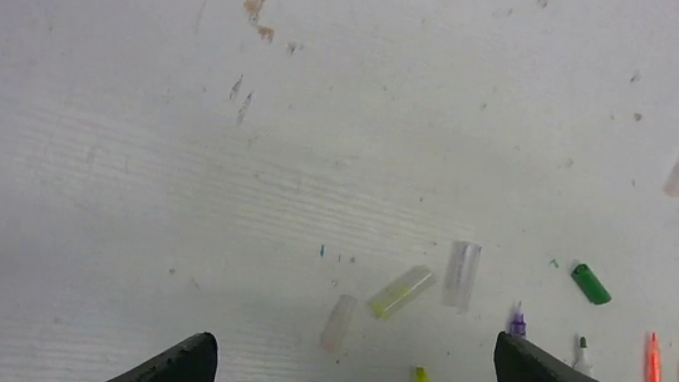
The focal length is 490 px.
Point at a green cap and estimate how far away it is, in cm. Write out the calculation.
Pixel: (591, 282)
Edges: (576, 266), (603, 303)
Size in pixels = √((603 − 576)² + (303 − 266)²) = 46 px
Physical size ≈ 3.2 cm
Depth = focal length × physical size / size in pixels = 490 × 3.2 / 46 = 34.1 cm
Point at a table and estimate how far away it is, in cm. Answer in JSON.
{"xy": [144, 143], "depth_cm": 23.7}
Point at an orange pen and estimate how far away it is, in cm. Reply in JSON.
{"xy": [654, 371], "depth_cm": 36.3}
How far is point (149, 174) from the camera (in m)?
0.24
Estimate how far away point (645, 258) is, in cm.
35.9
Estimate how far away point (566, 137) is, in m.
0.33
